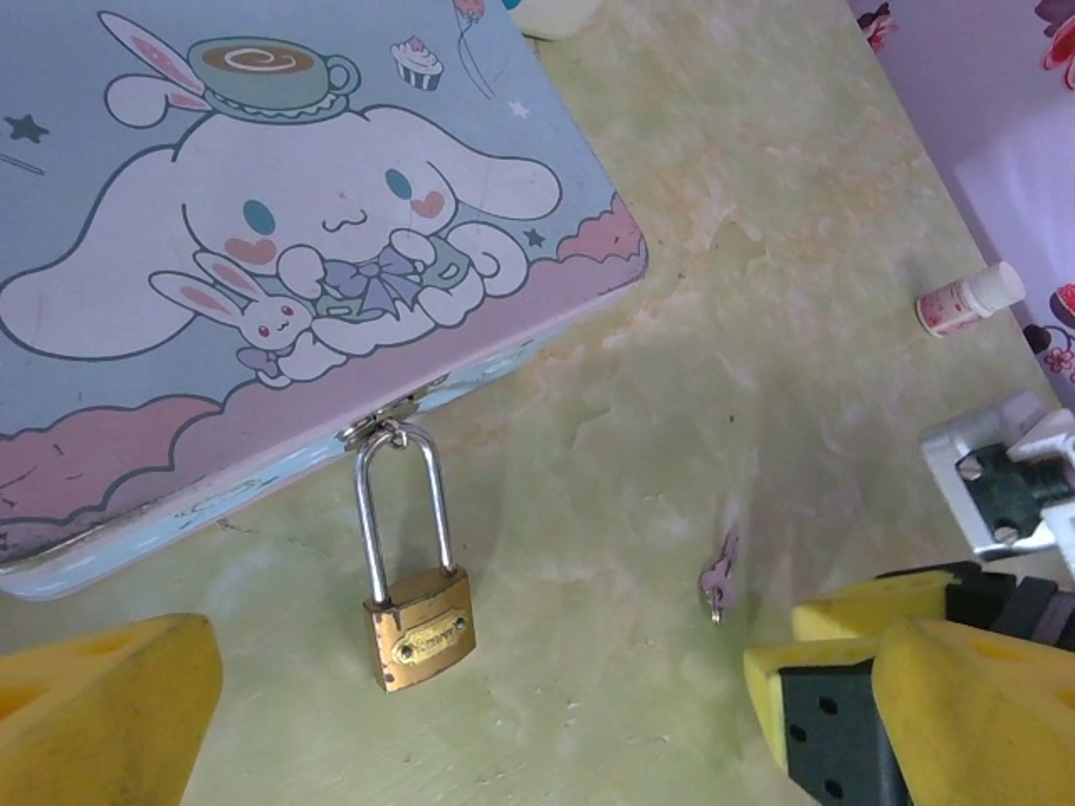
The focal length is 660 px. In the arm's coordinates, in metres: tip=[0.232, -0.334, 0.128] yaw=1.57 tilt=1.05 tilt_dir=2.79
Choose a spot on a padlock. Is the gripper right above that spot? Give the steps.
Padlock: pixel (419, 627)
Going straight down, the gripper lands at: (338, 656)
Error right in the picture ≈ 0.016 m
Error up in the picture ≈ 0.007 m
Picture right, in the arm's axes = (cos(yaw), sin(yaw)) = (cos(1.57), sin(1.57)) = (0.001, 1.000)
Picture up, in the arm's axes = (-sin(yaw), cos(yaw)) = (-1.000, 0.001)
Move = error right · picture right + error up · picture up = 0.016 · (0.001, 1.000) + 0.007 · (-1.000, 0.001) = (-0.007, 0.016) m
Goal = tip + move = (0.232, -0.334) + (-0.007, 0.016) = (0.225, -0.318) m
Distance to move = √((-0.007)² + 0.016²) = 0.017 m
Lined up (within 0.02 m)? 0.017 < 0.02, so yes
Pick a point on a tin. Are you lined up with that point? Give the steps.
Tin: pixel (303, 254)
Going straight down, the gripper lands at: (338, 656)
Error right in the picture ≈ -0.038 m
Error up in the picture ≈ 0.073 m
Picture right, in the arm's axes = (cos(yaw), sin(yaw)) = (cos(1.57), sin(1.57)) = (0.001, 1.000)
Picture up, in the arm's axes = (-sin(yaw), cos(yaw)) = (-1.000, 0.001)
Move = error right · picture right + error up · picture up = -0.038 · (0.001, 1.000) + 0.073 · (-1.000, 0.001) = (-0.073, -0.038) m
Goal = tip + move = (0.232, -0.334) + (-0.073, -0.038) = (0.159, -0.372) m
Distance to move = √((-0.073)² + (-0.038)²) = 0.082 m
Lined up (within 0.02 m)? 0.082 ≥ 0.02, so no
